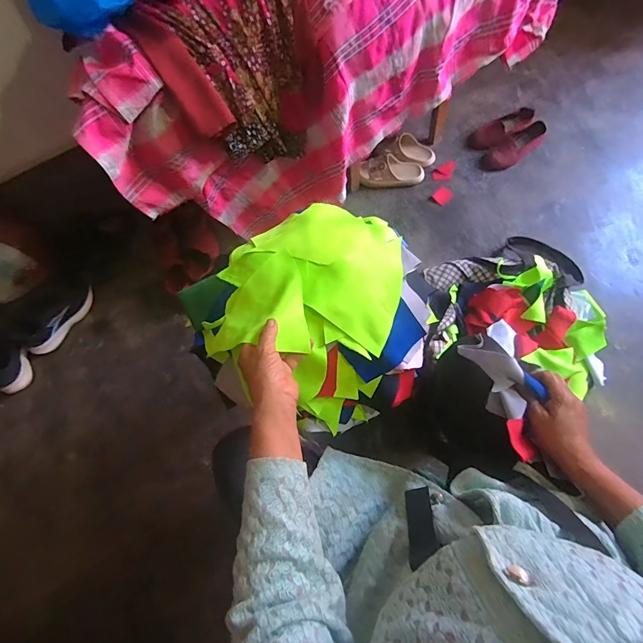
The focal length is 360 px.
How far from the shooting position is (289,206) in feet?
3.209

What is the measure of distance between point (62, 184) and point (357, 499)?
113.7cm

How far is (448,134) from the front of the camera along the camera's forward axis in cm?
127.2

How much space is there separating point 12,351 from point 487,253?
4.484 feet

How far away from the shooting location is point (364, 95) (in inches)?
30.71

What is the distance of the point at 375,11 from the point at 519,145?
0.772 metres

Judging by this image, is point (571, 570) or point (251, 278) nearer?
point (571, 570)

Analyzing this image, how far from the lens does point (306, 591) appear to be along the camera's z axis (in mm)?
334

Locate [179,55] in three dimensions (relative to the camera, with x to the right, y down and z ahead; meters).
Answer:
(-0.249, -0.467, 0.631)

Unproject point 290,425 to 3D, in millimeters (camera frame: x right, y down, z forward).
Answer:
(-36, 119, 412)

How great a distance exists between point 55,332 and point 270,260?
2.719 feet

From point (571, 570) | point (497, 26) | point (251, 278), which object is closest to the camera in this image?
point (571, 570)

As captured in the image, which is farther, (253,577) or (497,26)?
(497,26)

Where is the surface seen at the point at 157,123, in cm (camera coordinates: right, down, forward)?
(-30.8, -36.9, 67.2)

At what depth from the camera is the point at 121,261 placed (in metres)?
1.067

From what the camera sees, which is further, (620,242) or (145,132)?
(620,242)

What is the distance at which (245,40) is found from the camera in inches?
26.11

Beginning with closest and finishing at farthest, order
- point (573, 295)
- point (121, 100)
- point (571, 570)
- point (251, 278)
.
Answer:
point (571, 570) → point (251, 278) → point (121, 100) → point (573, 295)

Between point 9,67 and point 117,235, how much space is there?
43.2cm

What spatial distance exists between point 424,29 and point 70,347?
116.4cm

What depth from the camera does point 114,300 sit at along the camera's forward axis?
41.63 inches

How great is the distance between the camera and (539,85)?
4.421ft

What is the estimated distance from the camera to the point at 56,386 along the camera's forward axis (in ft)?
3.169
